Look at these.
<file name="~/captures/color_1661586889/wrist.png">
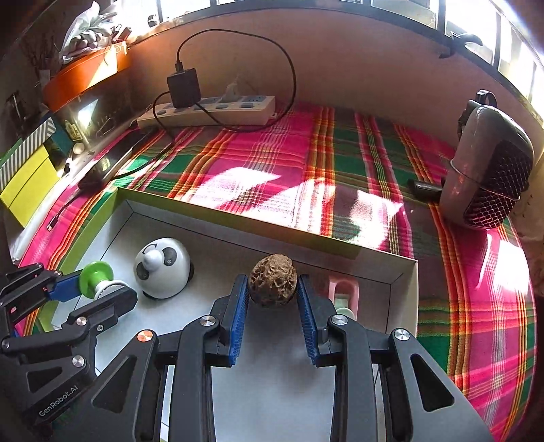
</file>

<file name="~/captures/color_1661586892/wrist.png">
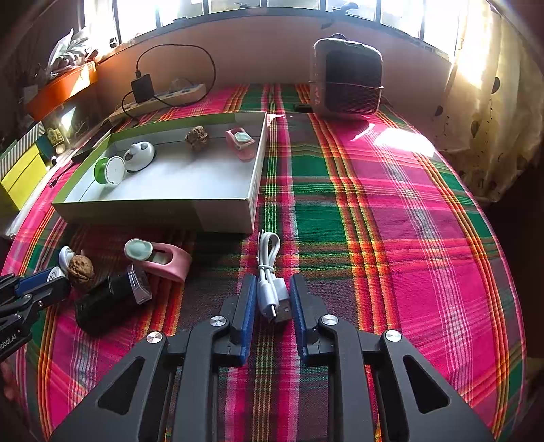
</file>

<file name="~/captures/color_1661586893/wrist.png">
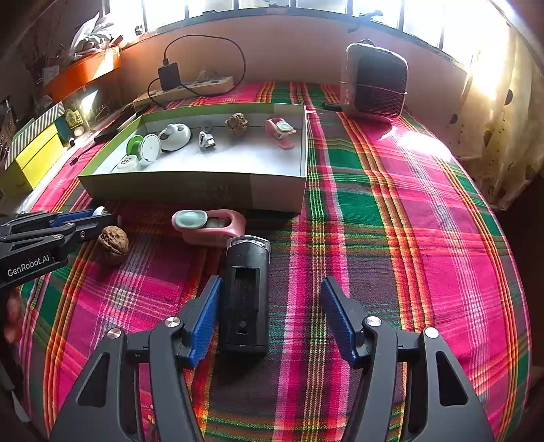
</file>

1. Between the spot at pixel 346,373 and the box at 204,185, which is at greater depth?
box at 204,185
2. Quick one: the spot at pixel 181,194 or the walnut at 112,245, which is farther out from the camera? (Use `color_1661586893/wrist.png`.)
spot at pixel 181,194
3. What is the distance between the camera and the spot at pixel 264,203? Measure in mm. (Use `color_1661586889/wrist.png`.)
179
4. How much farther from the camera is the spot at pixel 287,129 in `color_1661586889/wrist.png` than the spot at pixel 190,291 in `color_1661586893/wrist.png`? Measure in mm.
143
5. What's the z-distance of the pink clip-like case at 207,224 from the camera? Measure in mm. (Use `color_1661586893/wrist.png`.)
130
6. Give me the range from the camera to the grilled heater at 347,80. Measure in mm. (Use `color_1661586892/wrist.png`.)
224
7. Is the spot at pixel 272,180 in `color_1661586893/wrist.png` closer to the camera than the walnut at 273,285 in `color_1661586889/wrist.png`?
nope
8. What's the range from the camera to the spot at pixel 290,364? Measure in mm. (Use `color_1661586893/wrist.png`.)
96
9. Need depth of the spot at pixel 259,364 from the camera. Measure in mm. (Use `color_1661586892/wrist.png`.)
98
